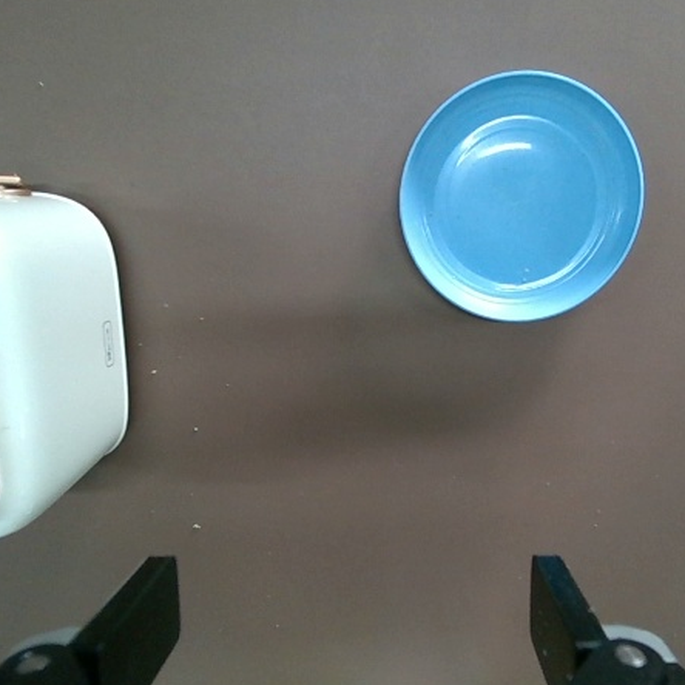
If the camera rolled a full turn around its lens axis, which side of the image would the blue plate at x=522, y=184 be on, right or left?
(A) left
(B) right
Answer: B
To push the toaster toward the gripper, which side of it should your hand go on, right or left, as seen from the camera?
(A) left
(B) right
Answer: A
As the camera sees it, are both 'the gripper isn't left of the toaster' and 'the toaster isn't right of the gripper' true?
(A) yes
(B) no
Answer: A
